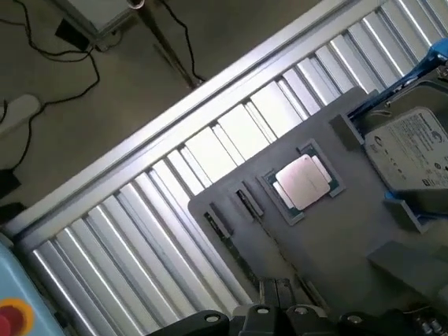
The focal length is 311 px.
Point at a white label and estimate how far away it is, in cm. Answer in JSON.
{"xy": [409, 150], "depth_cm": 22.2}
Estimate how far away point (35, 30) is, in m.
1.191
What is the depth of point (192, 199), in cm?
30.5
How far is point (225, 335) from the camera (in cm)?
9.9
